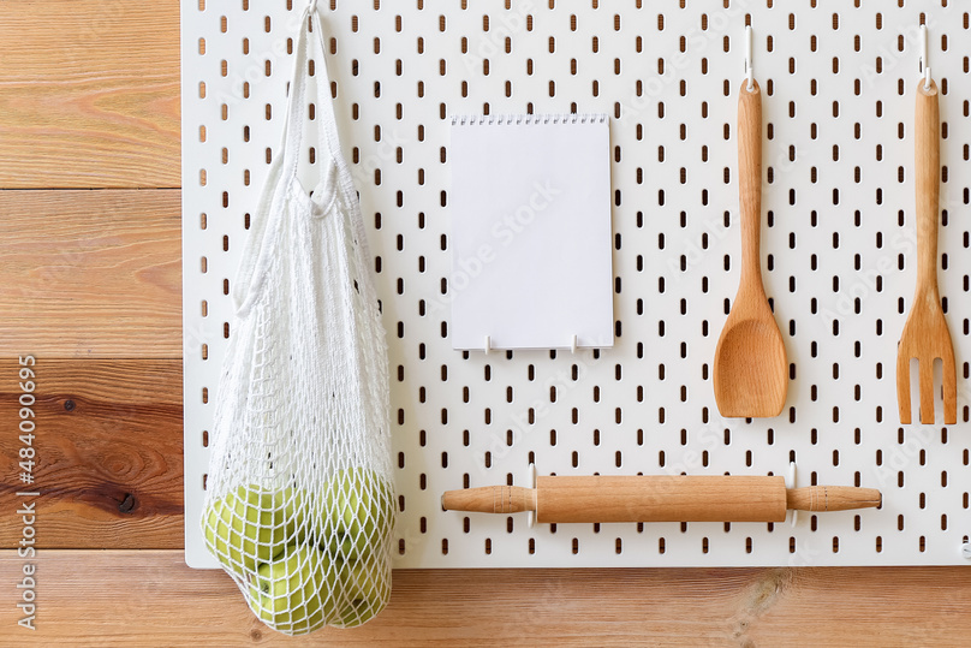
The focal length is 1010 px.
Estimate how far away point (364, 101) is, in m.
0.923
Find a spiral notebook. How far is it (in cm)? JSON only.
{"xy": [531, 232], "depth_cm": 91.6}
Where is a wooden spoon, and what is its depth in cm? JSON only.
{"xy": [750, 308], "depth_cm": 91.6}
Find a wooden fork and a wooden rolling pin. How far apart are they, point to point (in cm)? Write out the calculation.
Wooden fork: at (927, 295), depth ~ 91.4 cm
Wooden rolling pin: at (659, 500), depth ~ 89.6 cm
Difference in the image plane ~ 30.5 cm
Depth difference = 91.4 - 89.6 = 1.8 cm
Distance = sqrt(difference in the image plane**2 + depth difference**2) = sqrt(30.5**2 + 1.8**2) = 30.6 cm
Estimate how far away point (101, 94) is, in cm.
93.7
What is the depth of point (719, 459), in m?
0.927
